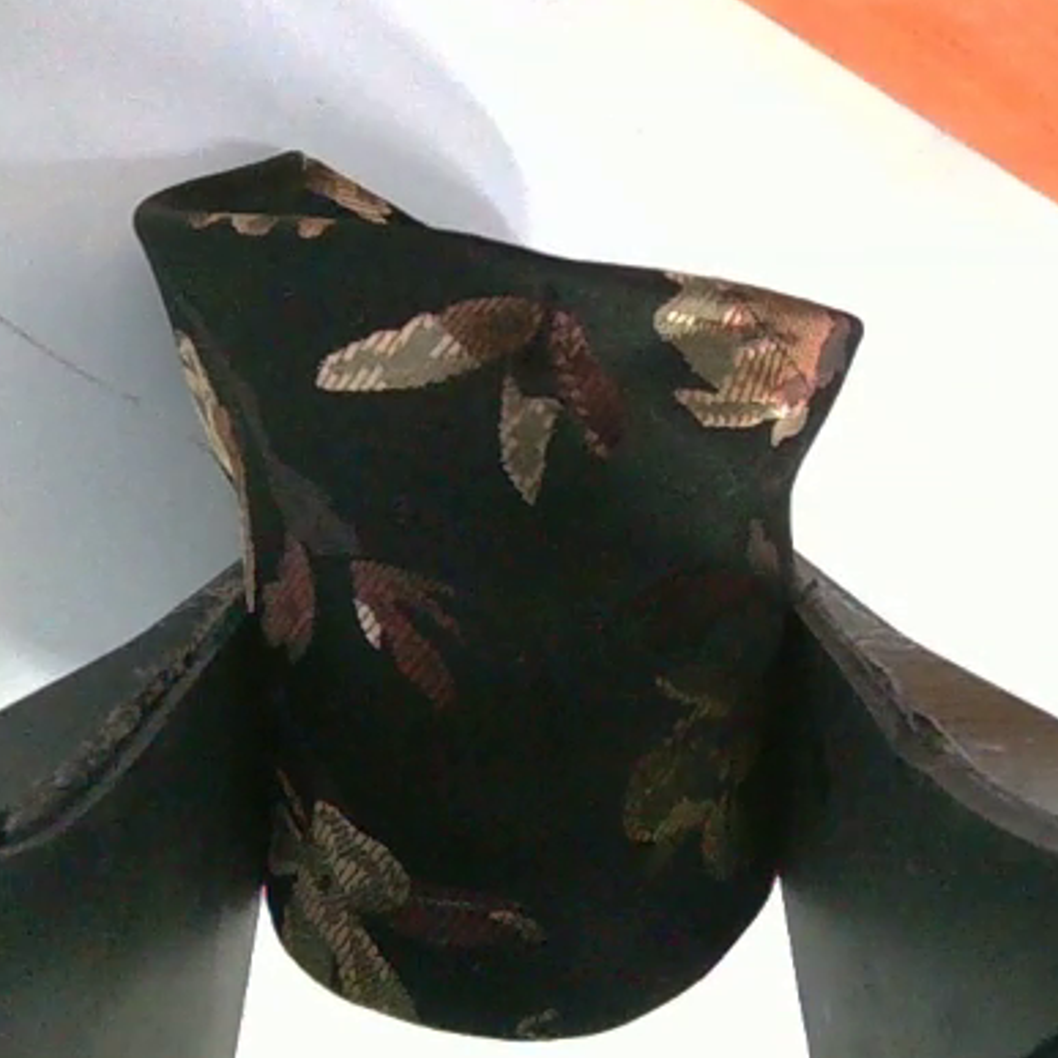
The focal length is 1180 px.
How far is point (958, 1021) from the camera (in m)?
0.073
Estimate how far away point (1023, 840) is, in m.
0.063
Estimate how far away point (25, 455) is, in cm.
14.1
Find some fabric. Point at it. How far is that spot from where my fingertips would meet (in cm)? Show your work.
Where the fingertips would meet: at (524, 564), depth ≈ 14.9 cm
Fabric: at (507, 419), depth ≈ 9.7 cm
Ahead = object depth - fingertip depth = 9.7 - 14.9 = -5.2 cm
Right of the fingertips ≈ -0.1 cm
Down from the fingertips ≈ -1.8 cm
Distance = √(ahead² + right² + down²) = √((-5.2)² + (-0.1)² + (-1.8)²) = 5.5 cm
